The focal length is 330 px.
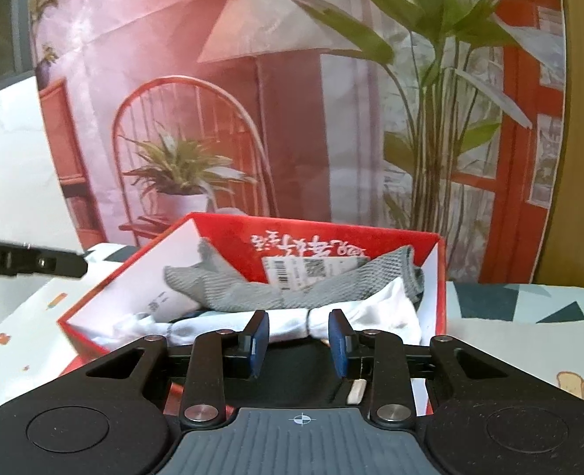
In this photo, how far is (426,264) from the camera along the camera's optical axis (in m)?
0.303

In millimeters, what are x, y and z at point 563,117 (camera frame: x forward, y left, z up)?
(346, -410, 184)

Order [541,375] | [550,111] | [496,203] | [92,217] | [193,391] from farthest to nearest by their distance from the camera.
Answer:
1. [92,217]
2. [496,203]
3. [550,111]
4. [541,375]
5. [193,391]

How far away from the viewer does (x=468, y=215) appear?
48.5cm

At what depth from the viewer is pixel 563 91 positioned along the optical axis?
12.90 inches

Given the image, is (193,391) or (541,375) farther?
(541,375)

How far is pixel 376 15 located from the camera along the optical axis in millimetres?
392

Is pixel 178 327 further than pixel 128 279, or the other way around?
pixel 128 279

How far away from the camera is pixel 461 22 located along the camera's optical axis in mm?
349

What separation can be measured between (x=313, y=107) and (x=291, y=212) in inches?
8.14

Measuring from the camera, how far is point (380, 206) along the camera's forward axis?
55.1 centimetres

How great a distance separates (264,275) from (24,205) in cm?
110.0

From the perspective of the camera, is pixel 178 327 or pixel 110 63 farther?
pixel 110 63

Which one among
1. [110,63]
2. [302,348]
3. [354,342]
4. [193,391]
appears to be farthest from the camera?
[110,63]

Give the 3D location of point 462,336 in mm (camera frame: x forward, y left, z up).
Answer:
(338, -201, -116)

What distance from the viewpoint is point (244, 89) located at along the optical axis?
52.3cm

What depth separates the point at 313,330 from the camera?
0.235 meters

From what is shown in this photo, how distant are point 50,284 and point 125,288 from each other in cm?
38.5

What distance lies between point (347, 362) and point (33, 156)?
128.2cm

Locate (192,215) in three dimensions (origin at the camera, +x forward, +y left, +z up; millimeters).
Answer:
(414, 130, 29)

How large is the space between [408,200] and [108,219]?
77.7cm

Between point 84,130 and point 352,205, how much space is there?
2.287ft

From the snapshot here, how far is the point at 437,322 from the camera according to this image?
208mm
